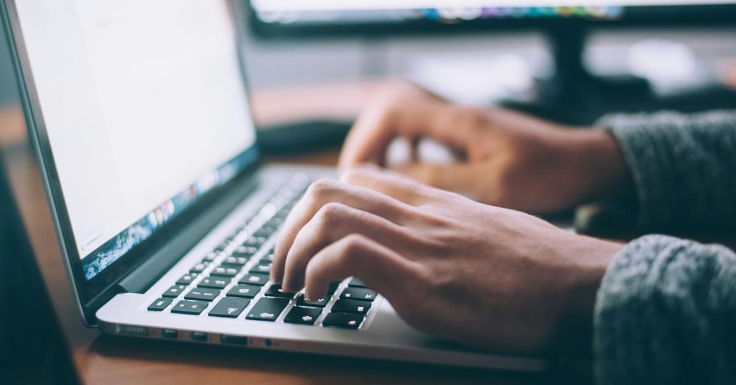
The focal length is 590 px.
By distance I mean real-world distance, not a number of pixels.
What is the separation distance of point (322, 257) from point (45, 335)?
185mm

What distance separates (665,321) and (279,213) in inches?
13.2

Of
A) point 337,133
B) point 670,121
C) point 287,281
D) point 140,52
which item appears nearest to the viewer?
point 287,281

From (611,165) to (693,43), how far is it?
928 millimetres

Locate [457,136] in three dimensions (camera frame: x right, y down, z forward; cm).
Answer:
(9, -6, 59)

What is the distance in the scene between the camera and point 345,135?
80 cm

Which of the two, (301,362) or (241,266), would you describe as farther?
(241,266)

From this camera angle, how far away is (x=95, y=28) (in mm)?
406

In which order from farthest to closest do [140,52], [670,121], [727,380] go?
[670,121]
[140,52]
[727,380]

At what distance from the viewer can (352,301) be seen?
370 mm

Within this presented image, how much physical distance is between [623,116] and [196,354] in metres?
0.61

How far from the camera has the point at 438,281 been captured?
1.08 feet

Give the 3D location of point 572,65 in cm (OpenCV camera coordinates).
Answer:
(30, -18, 85)

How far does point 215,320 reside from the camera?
353 mm

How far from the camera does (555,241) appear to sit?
36 centimetres

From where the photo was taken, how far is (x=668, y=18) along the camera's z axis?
2.53 feet

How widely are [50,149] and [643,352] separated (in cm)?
35

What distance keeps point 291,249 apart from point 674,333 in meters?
0.22

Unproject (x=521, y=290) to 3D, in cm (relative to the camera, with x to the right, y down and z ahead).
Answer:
(8, 5, 33)

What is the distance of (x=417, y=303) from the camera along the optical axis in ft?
1.07

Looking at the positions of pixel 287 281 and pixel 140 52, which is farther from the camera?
pixel 140 52

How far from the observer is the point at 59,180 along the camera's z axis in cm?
35

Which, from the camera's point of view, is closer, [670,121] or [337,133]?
[670,121]
